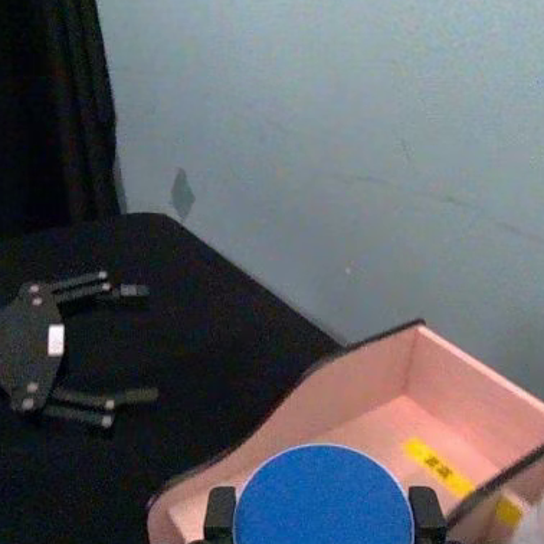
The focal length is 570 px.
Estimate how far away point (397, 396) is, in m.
0.375
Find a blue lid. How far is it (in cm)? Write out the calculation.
Position in the image: (323, 515)
Endpoints: (235, 529), (412, 529)
Apparent size = 412 - 235 = 177 px
Physical size ~ 4.6 cm
Distance = focal length * physical size / apparent size = 570 * 4.6 / 177 = 14.8 cm
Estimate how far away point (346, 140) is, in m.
0.483
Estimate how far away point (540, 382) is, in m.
0.401
